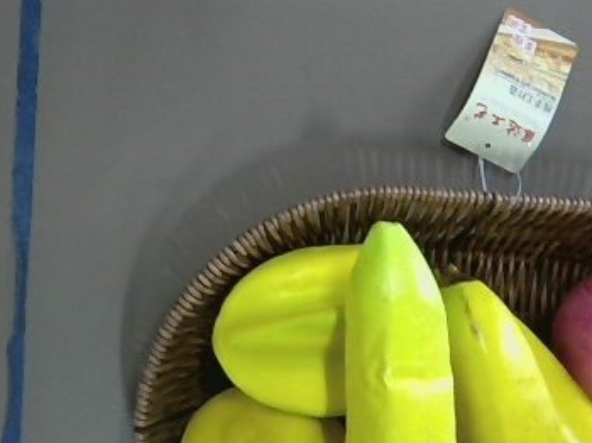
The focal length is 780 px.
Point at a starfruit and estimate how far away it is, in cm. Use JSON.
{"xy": [278, 330], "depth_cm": 32.4}
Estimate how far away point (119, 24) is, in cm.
37.5
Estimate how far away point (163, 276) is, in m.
0.386
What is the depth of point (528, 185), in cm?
39.2
